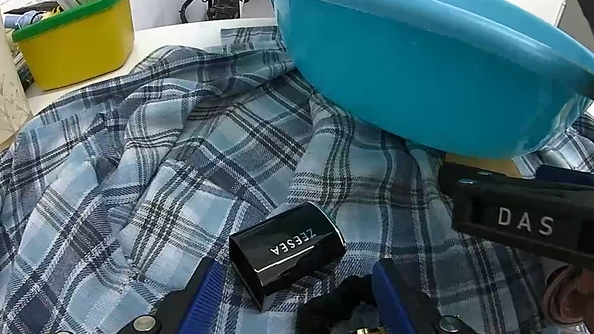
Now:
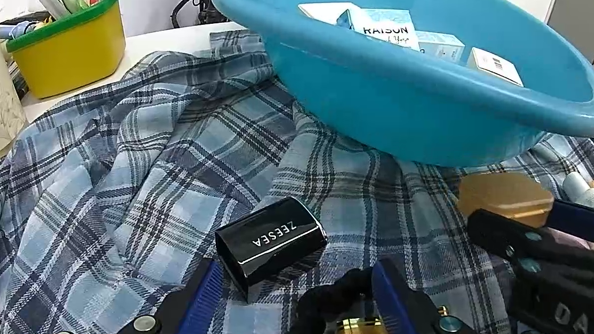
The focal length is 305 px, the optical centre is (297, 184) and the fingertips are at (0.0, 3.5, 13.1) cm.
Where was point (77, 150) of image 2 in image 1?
[82, 146]
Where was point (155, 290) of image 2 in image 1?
[163, 295]
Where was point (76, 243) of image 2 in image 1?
[79, 244]
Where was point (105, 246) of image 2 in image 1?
[111, 247]
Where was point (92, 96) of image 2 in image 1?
[99, 89]
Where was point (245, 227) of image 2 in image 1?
[261, 233]
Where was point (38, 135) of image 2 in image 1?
[42, 128]
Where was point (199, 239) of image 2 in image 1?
[210, 242]
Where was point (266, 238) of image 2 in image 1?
[285, 246]
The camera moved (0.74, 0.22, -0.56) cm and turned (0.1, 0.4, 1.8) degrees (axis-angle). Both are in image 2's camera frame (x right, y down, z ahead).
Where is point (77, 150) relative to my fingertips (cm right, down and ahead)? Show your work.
Match in image 1: (82, 146)
Lens distortion: too large to triangulate
Estimated depth ~ 16.6 cm
Right of the camera ~ -14.9 cm
Down from the camera ~ -2.3 cm
From the fingertips = (right, down, depth) - fingertips = (-14.9, -2.3, 16.6) - (0.0, 3.5, 13.1) = (-14.9, -5.8, 3.5) cm
Is that point where the fingertips would close? no
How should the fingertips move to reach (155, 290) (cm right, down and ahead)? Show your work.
Match in image 1: (163, 295)
Lens distortion: noticeable, but triangulation still works here
Without the rotation = (163, 295) rotated by (-0.1, -0.4, -1.8) degrees = (164, 300)
Shift in y = 300 - 290 = 10 px
Pixels from centre = 300 - 184 = 116 px
Depth = (focal length * move down - pixels from centre * move ahead) / shift = (305 * 0.22 - 116 * (-0.56)) / 10 = (67.1 - (-64.96)) / 10 = 132.06 / 10 = 13.2 cm
Right of the camera ~ -7.0 cm
Down from the camera ~ 5.2 cm
From the fingertips = (right, down, depth) - fingertips = (-7.0, 5.2, 13.2) - (0.0, 3.5, 13.1) = (-7.0, 1.7, 0.1) cm
Is that point where the fingertips would close? no
